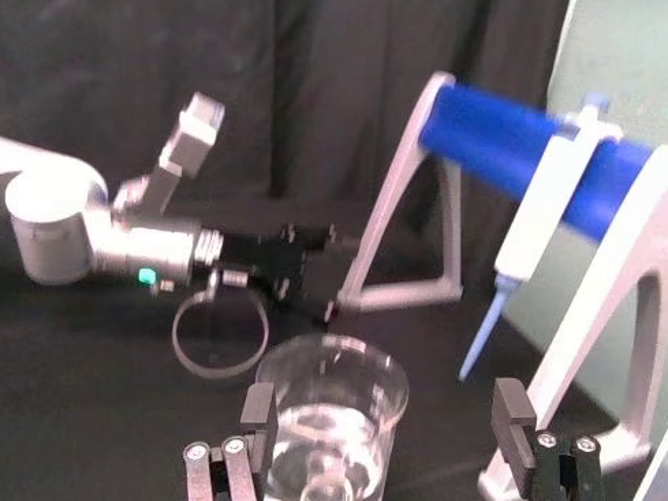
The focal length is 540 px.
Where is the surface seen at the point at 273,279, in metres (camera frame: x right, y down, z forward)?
(-0.051, 0.024, 0.464)

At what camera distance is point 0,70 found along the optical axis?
74.3cm

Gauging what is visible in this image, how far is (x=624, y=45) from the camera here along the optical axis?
78.8 centimetres

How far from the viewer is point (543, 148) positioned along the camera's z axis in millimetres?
417

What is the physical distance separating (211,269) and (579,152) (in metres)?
0.305

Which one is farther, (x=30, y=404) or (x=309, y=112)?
(x=309, y=112)

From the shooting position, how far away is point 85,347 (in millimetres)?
527

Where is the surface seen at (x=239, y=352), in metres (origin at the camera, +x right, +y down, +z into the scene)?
(-0.094, 0.102, 0.545)

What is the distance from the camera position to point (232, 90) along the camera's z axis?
2.729 ft

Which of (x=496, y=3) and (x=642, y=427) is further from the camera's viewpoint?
(x=496, y=3)

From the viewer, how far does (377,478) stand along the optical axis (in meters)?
0.327

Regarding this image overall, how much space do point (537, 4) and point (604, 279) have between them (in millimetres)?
697

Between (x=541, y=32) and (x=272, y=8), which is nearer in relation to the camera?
(x=272, y=8)

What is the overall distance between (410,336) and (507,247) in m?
0.242

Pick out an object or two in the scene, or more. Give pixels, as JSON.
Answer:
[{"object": "beaker", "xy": [325, 434]}]

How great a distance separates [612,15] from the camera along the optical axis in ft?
2.638

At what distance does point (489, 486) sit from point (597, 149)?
0.265 meters

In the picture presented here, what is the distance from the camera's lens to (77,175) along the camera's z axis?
0.462 meters
